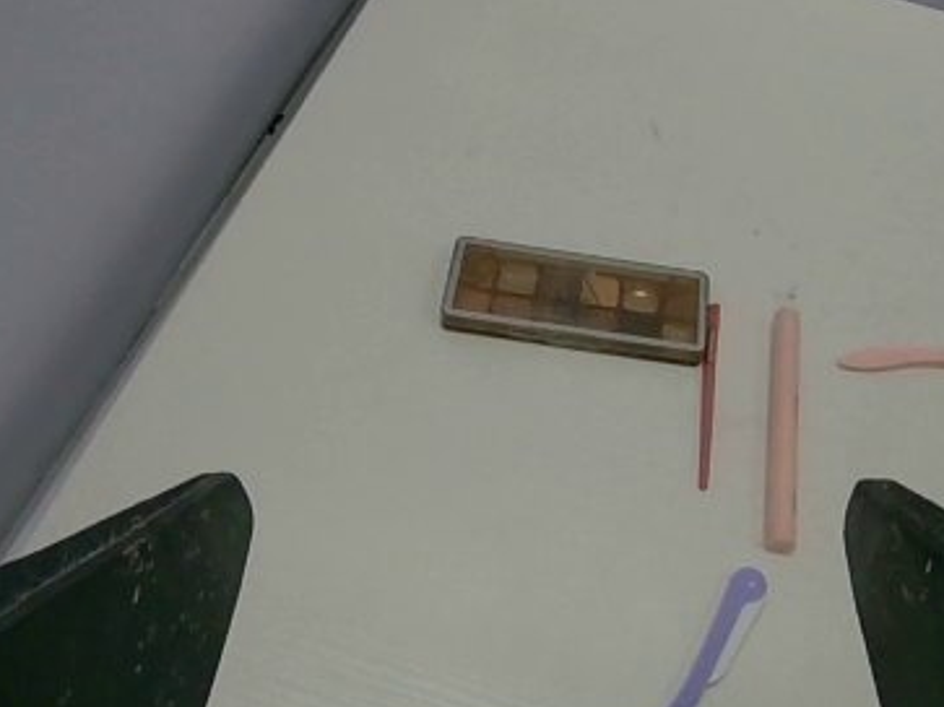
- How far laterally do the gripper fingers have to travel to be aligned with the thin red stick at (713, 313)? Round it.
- right by 7 centimeters
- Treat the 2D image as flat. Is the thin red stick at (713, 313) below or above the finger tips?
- above
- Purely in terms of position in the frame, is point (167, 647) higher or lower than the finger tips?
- lower
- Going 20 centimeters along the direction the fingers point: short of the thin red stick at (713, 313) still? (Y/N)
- Y
